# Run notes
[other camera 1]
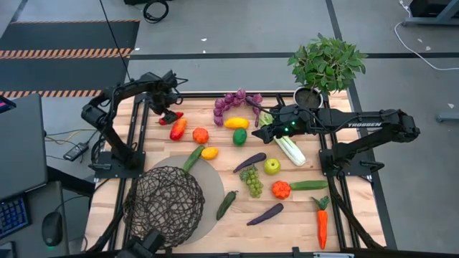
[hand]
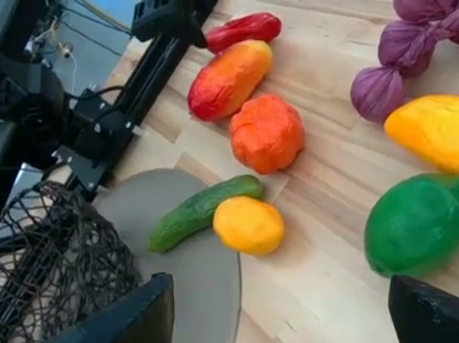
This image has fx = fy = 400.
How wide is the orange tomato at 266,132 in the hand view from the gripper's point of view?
Around 7.3 centimetres across.
